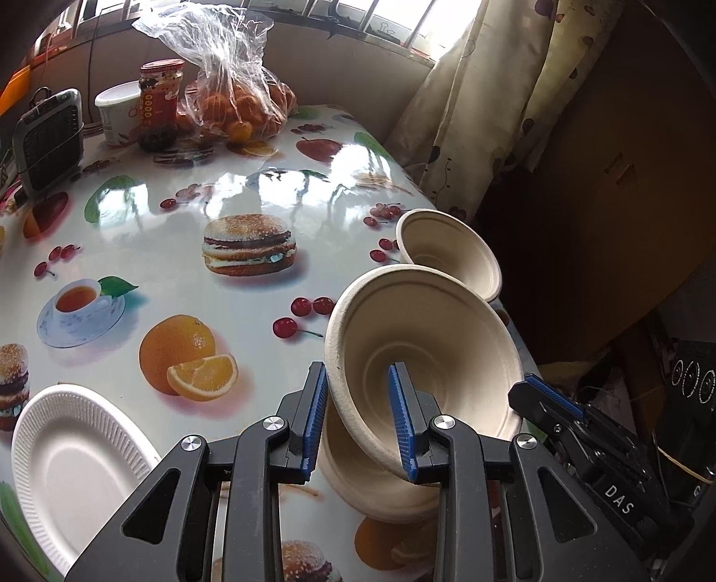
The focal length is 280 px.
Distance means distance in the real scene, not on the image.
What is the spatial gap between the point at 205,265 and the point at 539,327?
1009mm

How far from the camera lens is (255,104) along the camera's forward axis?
0.314 m

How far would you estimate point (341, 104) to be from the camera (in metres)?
0.570

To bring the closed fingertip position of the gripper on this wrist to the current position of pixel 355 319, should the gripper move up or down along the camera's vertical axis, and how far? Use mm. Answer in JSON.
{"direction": "up", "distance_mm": 24}

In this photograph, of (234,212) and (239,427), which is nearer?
(239,427)

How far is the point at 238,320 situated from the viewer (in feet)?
0.682

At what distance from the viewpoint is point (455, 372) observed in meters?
0.182

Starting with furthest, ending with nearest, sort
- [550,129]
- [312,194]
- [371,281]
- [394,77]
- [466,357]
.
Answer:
1. [550,129]
2. [394,77]
3. [312,194]
4. [466,357]
5. [371,281]

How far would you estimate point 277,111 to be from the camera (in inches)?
14.12

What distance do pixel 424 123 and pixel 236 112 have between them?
511 mm

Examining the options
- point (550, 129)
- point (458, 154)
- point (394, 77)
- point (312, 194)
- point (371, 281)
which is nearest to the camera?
point (371, 281)

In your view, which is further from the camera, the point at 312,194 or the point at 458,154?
the point at 458,154

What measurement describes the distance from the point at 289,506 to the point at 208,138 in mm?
451

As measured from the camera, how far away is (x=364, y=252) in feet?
0.993

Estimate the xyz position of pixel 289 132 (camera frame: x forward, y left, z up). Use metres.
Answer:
(0.412, 0.117, 0.297)

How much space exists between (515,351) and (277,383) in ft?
0.563

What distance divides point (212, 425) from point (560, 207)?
3.400ft

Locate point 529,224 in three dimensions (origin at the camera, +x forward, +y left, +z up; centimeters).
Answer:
(80.8, -61.1, 26.8)

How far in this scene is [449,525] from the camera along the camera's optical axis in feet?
0.143

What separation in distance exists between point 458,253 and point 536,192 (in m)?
0.743

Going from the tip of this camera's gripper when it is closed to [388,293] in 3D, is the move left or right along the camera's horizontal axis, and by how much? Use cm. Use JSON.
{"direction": "right", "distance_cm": 1.9}

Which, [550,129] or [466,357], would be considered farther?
[550,129]

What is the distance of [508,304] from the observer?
3.018 feet

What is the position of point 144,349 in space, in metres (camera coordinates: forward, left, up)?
(0.163, 0.162, -0.037)

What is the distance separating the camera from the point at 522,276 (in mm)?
862

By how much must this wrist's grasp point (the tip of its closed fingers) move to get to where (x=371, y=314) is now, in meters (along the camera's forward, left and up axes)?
(0.032, -0.009, 0.027)

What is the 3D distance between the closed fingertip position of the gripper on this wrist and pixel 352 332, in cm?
2.8
